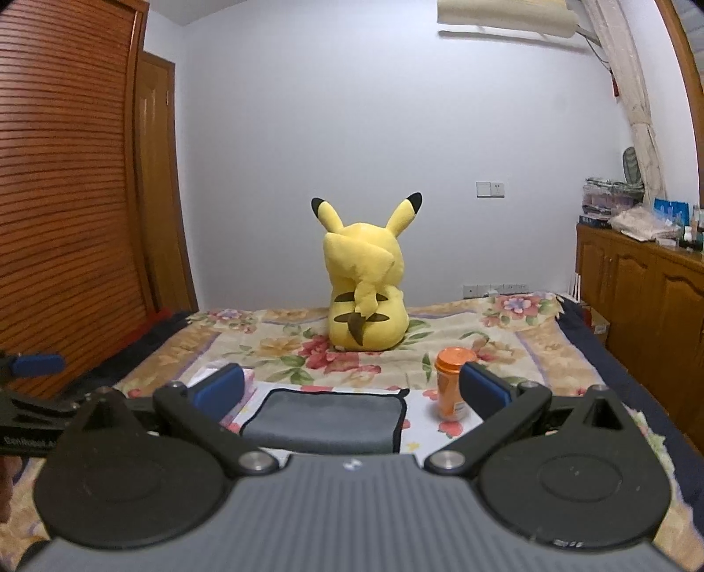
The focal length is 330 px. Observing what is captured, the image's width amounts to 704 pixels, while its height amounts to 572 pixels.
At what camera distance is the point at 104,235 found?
2.671 ft

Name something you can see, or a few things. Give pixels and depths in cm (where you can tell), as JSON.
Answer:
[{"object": "cup", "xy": [451, 383]}, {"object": "towel", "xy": [328, 423], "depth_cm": 58.3}]

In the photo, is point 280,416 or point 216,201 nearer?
point 280,416

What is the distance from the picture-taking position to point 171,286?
1.850 m

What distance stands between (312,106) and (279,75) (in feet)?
1.063

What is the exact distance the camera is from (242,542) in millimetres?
34

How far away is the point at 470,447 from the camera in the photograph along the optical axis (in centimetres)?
6.0

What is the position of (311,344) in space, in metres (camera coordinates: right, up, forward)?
(-0.136, -0.172, 1.002)

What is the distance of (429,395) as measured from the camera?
669 mm

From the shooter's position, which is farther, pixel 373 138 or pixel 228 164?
pixel 228 164

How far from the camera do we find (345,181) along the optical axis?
179.1 centimetres

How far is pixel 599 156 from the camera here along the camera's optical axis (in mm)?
1465

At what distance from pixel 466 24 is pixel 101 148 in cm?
193.1

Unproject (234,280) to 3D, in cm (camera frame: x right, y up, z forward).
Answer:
(-80.5, 6.1, 207.5)

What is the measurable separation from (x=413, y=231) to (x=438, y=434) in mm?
1420

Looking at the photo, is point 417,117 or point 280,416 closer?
point 280,416

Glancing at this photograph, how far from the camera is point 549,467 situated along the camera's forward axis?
48 mm

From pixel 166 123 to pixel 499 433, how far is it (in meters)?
2.352
